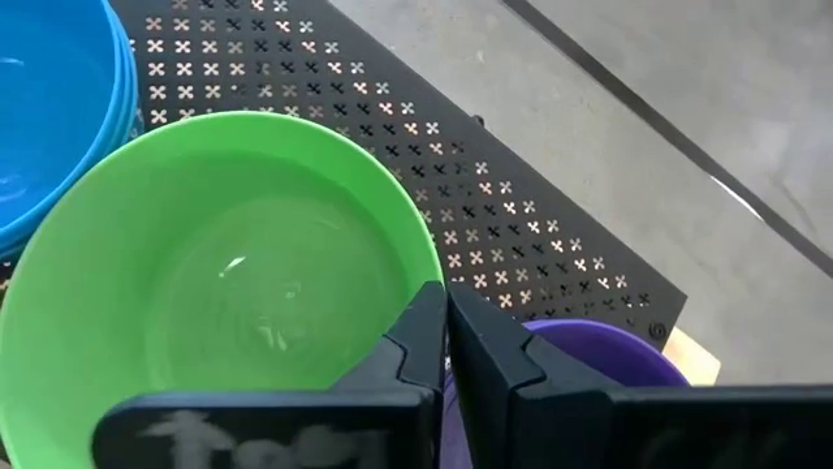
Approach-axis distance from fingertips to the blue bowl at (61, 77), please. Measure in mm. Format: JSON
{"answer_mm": 83}
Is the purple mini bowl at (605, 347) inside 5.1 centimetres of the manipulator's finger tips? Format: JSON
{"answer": false}
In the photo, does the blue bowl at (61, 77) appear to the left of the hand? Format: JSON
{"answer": true}
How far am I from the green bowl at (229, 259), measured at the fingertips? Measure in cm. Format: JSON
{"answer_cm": 9.3}
